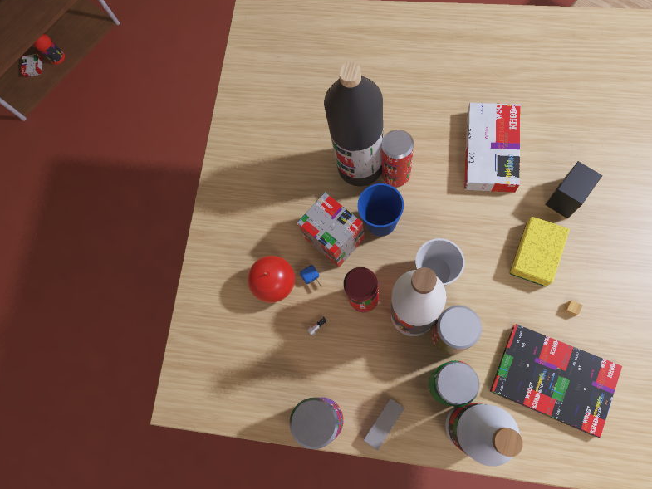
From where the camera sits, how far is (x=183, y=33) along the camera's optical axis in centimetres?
223.3

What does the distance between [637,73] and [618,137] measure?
0.14 m

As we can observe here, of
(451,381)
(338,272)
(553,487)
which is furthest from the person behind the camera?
(553,487)

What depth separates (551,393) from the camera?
869 mm

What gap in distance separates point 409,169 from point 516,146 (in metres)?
0.20

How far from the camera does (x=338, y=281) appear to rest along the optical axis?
0.98 m

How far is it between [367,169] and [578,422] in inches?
20.92

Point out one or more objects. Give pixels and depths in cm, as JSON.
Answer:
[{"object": "box", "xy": [573, 189], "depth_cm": 89.6}, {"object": "can", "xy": [456, 330], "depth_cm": 81.2}, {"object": "plug", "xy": [310, 275], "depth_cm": 96.3}, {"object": "book", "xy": [556, 379], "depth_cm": 87.4}]

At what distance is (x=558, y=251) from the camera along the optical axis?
91.1 cm

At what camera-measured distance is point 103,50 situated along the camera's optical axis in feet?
7.39

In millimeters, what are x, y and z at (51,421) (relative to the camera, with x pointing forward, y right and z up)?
(1863, -943, -608)

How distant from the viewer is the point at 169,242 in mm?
1992

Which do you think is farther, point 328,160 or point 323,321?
point 328,160

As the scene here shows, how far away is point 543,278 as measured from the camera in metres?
0.90

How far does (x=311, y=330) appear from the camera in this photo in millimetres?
939

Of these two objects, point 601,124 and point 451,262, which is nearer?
point 451,262

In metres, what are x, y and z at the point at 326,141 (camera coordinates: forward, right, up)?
(1.052, 0.000, 0.200)

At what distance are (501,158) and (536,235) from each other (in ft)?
0.50
